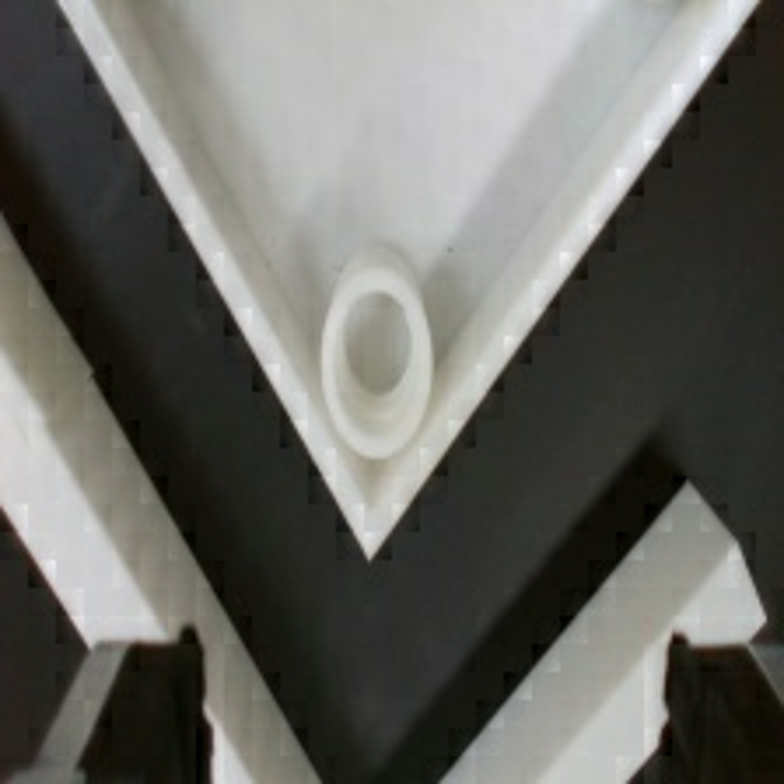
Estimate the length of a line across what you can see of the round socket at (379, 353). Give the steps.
True span: about 3.2 cm
Endpoints: (320, 353), (432, 353)
Span in the image = 432 - 320 = 112 px
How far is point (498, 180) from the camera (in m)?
0.178
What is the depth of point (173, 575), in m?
0.181
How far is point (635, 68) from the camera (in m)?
0.173
